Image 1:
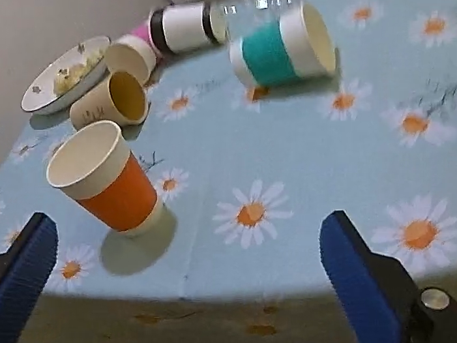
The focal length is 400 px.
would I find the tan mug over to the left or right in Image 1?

left

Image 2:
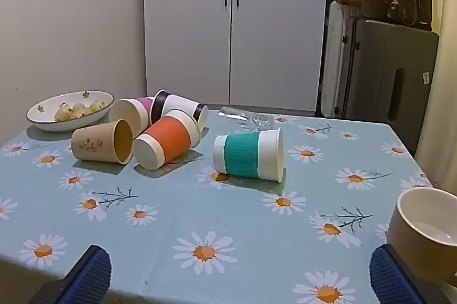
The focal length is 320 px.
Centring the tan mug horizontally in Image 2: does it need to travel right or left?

left

